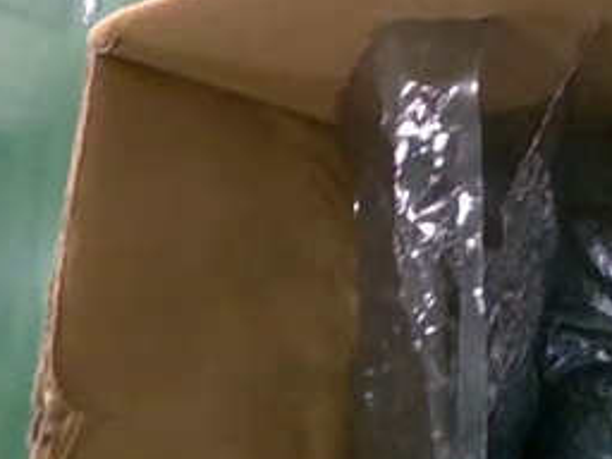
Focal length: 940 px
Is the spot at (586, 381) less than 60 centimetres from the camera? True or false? True.
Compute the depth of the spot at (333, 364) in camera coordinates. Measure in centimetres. About 32.8 centimetres.
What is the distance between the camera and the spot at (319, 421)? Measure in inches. About 12.7 inches.
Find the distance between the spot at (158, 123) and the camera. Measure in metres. About 0.298 metres.
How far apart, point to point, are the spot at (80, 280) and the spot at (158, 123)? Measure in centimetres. About 5.4 centimetres.
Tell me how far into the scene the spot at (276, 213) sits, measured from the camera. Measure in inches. About 12.6 inches.
